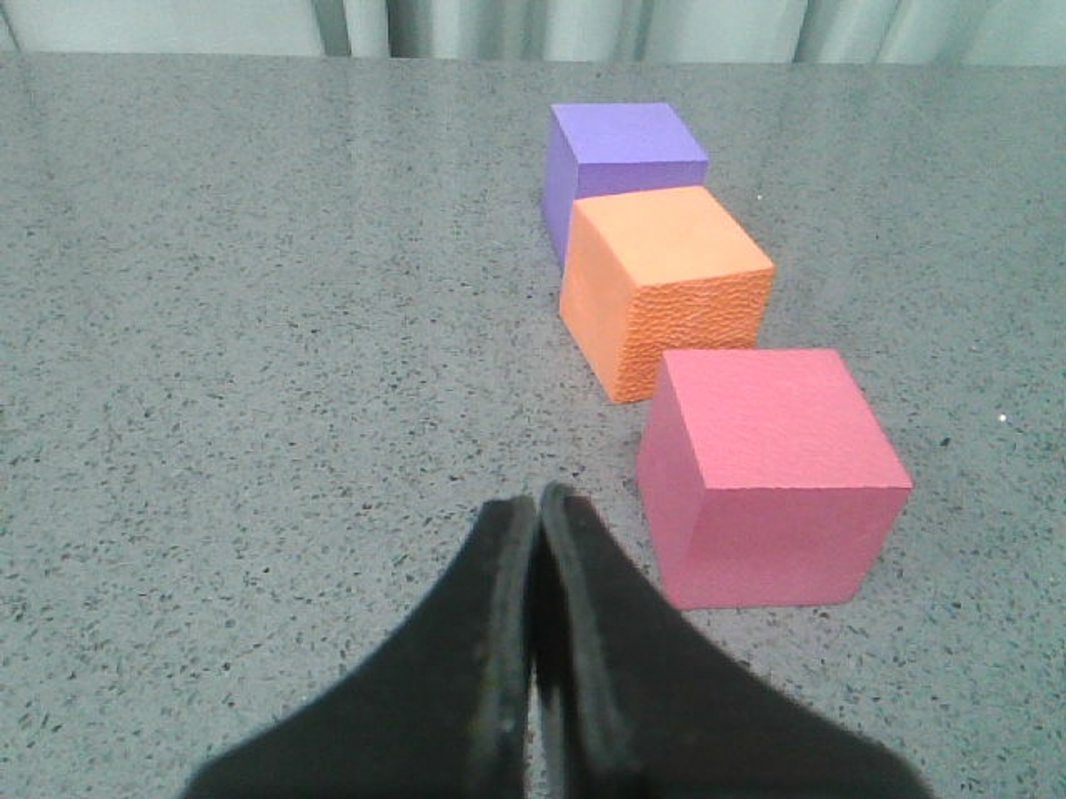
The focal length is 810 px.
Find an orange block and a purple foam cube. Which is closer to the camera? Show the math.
Orange block: at (663, 273), depth ≈ 29.6 cm
Purple foam cube: at (608, 148), depth ≈ 37.0 cm
Compare the depths: 29.6 < 37.0
Answer: orange block
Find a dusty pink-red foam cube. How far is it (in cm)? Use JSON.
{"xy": [775, 483], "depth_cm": 22.4}
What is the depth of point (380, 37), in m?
0.579
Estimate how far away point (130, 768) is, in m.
0.212
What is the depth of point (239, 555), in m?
0.263
